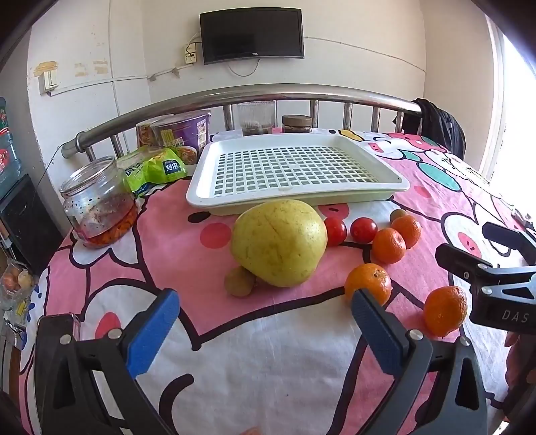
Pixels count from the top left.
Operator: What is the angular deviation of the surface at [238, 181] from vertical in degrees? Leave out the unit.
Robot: 90
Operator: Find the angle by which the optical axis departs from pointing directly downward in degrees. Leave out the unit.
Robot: 52
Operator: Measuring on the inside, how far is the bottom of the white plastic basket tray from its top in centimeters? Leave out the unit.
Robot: 3
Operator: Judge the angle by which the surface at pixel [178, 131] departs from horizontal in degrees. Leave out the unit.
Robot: 83
